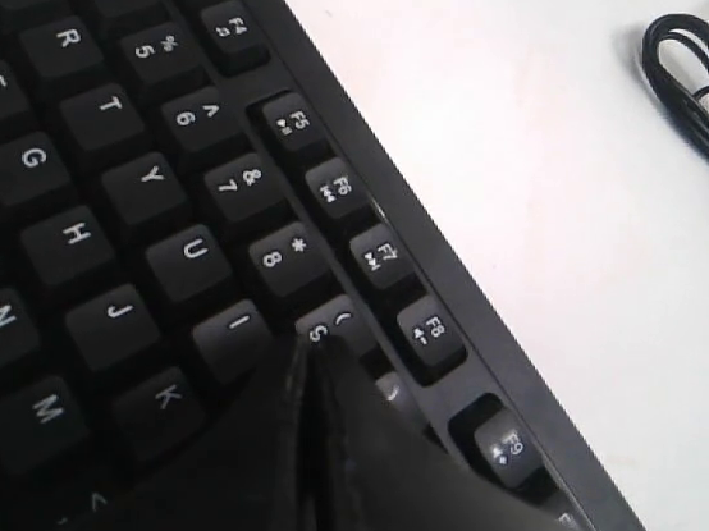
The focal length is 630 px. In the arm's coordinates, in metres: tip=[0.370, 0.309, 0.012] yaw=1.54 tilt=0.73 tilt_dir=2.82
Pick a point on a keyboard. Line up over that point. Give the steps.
Keyboard: pixel (141, 187)
Going straight down, the gripper lands at: (296, 416)
Gap right in the picture ≈ -0.035 m
Gap up in the picture ≈ 0.046 m
Picture right, in the arm's axes = (cos(yaw), sin(yaw)) = (cos(1.54), sin(1.54)) = (0.031, 1.000)
Picture up, in the arm's axes = (-sin(yaw), cos(yaw)) = (-1.000, 0.031)
Move = gap right × picture right + gap up × picture up = -0.035 × (0.031, 1.000) + 0.046 × (-1.000, 0.031) = (-0.047, -0.034) m
Goal = tip + move = (0.370, 0.309) + (-0.047, -0.034) = (0.323, 0.275) m
Length of the move = √((-0.047)² + (-0.034)²) = 0.058 m
Lined up before the move (within 0.02 m)? 0.058 ≥ 0.02, so no
